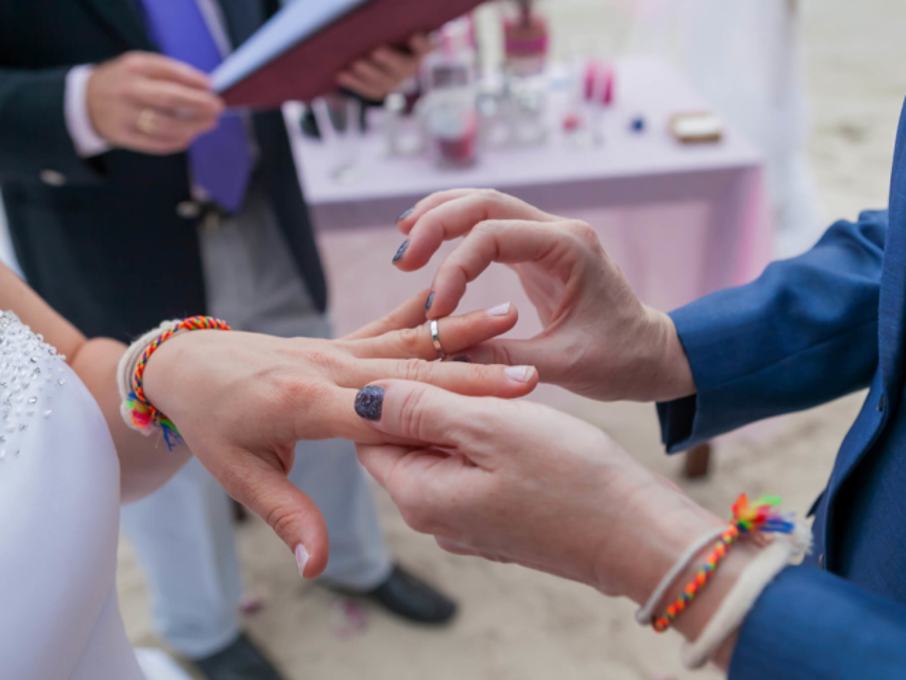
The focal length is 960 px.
how wide would u say the grey trousers is
[A] 0.44 metres
[B] 0.25 metres
[C] 0.14 metres
[A]
I'm curious how wide the black dress shoe at [412, 598] is.
[A] 0.04 metres
[B] 0.09 metres
[B]
Estimate the distance that separates the black dress shoe at [412, 598] and the grey trousers at [203, 507].
[A] 0.22 metres
[B] 0.50 metres
[C] 0.33 metres
[B]
How far off is the black dress shoe at [412, 598] from whoever took this picture?
[A] 1.25 metres
[B] 3.08 metres
[C] 4.84 metres
[D] 1.96 metres
[D]
i need the depth for the grey trousers
[A] 0.45 metres
[B] 1.71 metres
[C] 1.10 metres
[D] 0.70 metres
[B]
